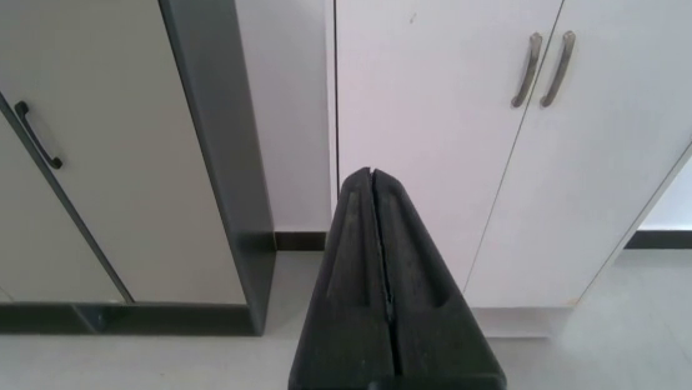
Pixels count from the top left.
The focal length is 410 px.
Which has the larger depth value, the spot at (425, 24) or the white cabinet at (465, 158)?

the white cabinet at (465, 158)

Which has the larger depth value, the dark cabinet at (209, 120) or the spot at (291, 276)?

the spot at (291, 276)

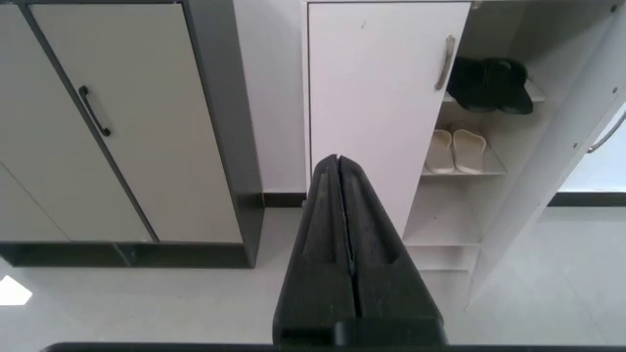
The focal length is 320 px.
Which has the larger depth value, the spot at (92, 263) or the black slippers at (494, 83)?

the spot at (92, 263)

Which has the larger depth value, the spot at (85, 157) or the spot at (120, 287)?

the spot at (120, 287)

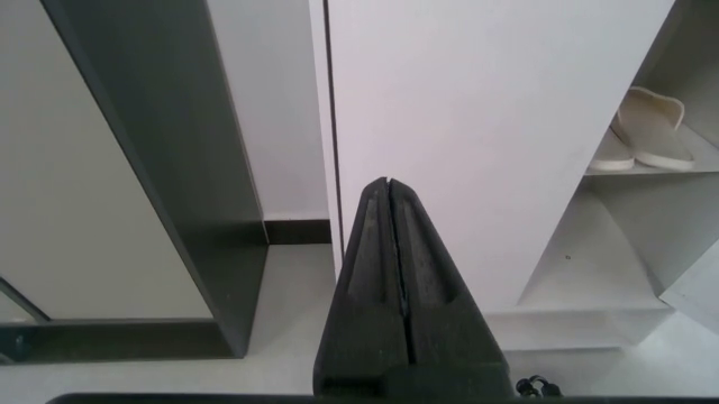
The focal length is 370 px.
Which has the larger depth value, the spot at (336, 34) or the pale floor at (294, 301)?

the pale floor at (294, 301)

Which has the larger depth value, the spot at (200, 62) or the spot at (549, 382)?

the spot at (549, 382)

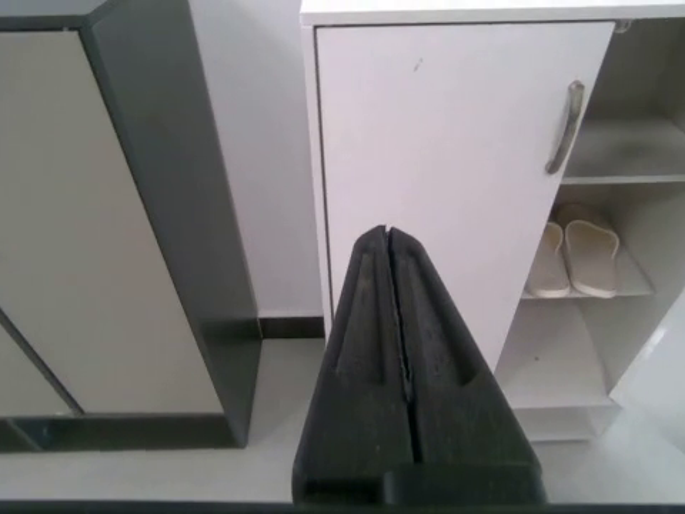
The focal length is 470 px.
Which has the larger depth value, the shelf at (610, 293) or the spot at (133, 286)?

the shelf at (610, 293)

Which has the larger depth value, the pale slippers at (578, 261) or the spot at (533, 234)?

the pale slippers at (578, 261)

